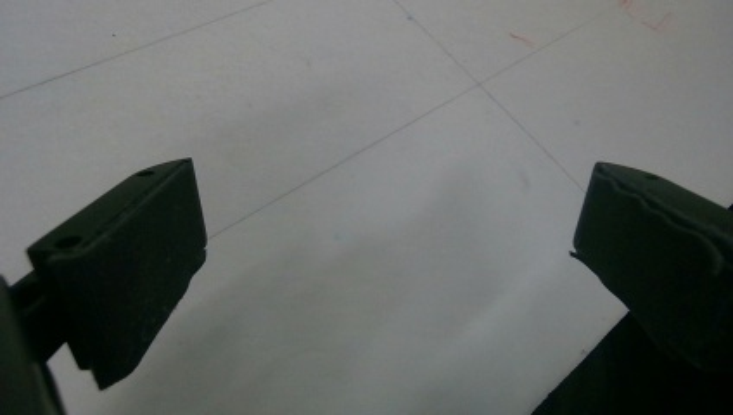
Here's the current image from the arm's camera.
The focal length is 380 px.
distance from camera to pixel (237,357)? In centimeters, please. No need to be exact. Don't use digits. Eleven centimetres.
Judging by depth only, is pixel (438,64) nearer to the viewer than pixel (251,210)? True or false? False.
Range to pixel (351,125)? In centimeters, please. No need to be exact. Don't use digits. Fifteen centimetres.
